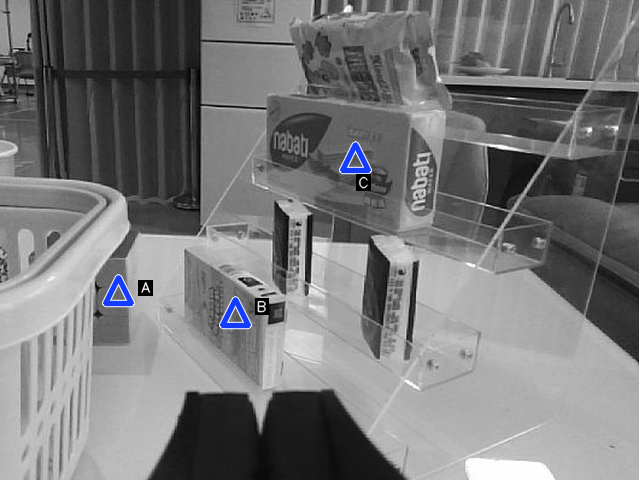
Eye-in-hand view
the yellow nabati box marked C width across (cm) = 9.2
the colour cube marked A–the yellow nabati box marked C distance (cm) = 24.8
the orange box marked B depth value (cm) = 51.9
